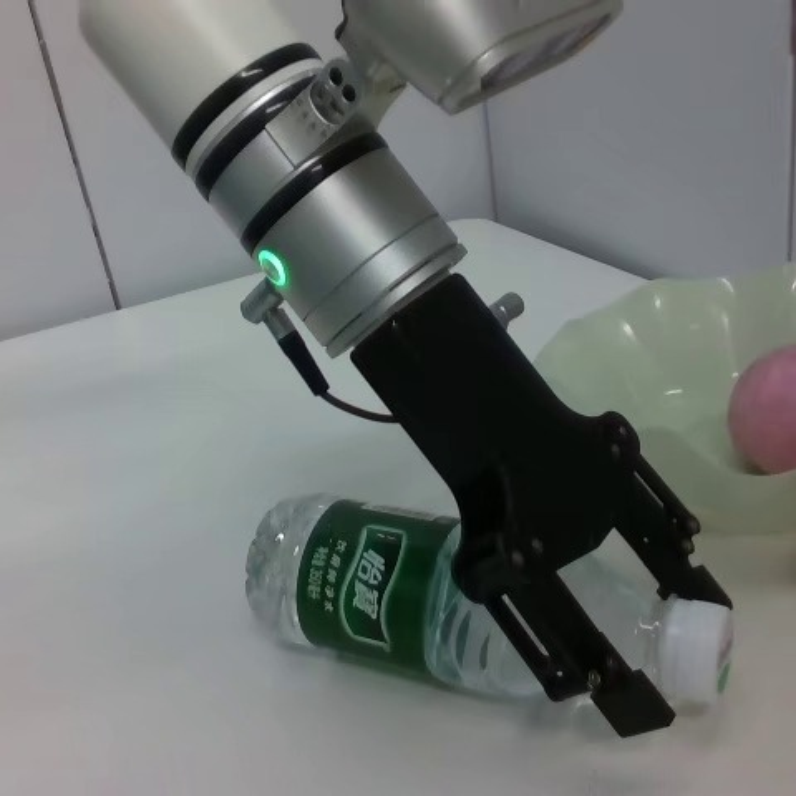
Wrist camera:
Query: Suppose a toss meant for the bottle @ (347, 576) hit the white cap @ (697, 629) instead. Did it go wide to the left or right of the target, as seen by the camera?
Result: right
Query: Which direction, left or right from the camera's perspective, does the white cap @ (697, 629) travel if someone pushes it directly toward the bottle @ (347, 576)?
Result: left
